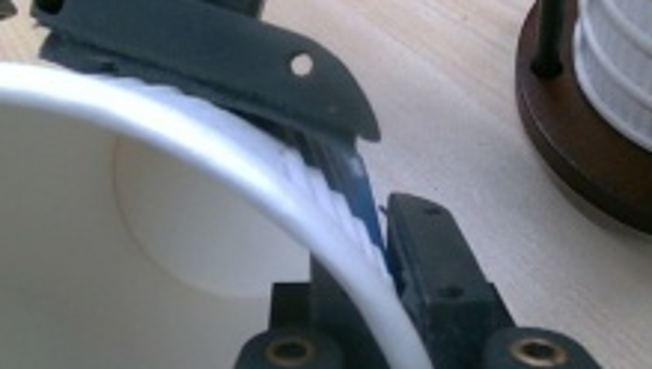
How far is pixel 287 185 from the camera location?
0.224 feet

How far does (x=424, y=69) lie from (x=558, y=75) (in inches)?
1.70

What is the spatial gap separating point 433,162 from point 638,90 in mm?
58

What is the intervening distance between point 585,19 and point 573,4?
0.091 feet

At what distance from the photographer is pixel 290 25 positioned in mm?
232

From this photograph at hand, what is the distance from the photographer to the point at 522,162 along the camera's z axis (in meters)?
0.184

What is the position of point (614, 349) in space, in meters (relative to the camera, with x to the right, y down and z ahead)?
(0.068, 0.039, 0.152)

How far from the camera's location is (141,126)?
6.3 cm

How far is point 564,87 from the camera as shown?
0.180 meters

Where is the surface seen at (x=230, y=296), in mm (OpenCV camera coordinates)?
(-25, 30, 172)

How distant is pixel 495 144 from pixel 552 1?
0.142 feet

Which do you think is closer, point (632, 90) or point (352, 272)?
point (352, 272)

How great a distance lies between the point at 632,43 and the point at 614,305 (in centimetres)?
6.2

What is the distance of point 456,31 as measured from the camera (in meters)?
0.214

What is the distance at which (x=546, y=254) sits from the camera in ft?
0.551

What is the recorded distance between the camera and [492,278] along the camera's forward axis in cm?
16.7

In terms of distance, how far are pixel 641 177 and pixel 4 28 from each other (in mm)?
240

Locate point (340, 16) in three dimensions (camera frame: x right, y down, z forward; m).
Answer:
(0.005, -0.059, 0.229)

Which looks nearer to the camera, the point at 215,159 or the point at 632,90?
the point at 215,159

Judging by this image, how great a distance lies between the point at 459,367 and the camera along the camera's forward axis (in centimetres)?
7.6
